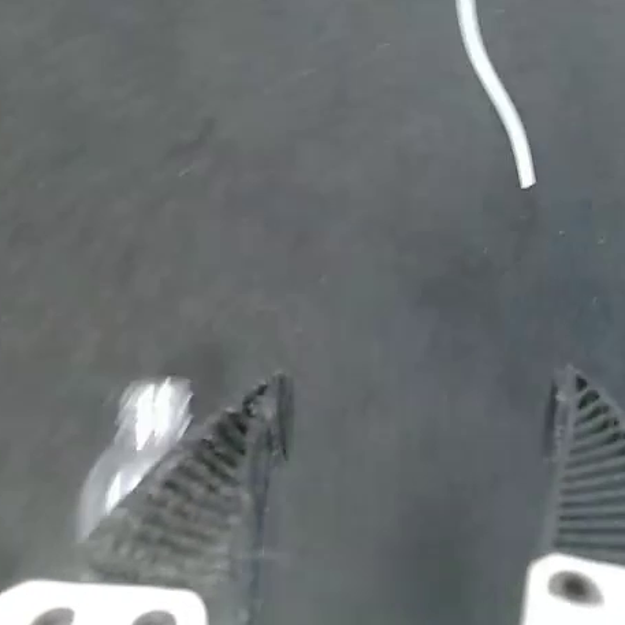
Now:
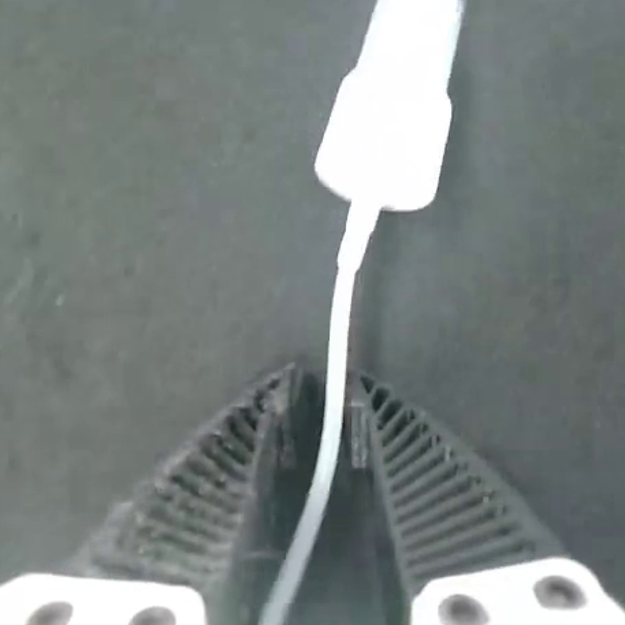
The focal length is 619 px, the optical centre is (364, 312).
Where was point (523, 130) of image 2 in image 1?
out of view
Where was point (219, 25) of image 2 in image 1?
out of view
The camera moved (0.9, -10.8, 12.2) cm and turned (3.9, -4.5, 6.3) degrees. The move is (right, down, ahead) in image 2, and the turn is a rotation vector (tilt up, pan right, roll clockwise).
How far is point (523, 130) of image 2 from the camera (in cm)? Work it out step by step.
In image 1: out of view, so can't triangulate
Depth by eye ≈ 14.6 cm
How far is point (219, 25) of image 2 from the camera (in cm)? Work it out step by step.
In image 1: out of view, so can't triangulate
Depth by eye ≈ 13.6 cm
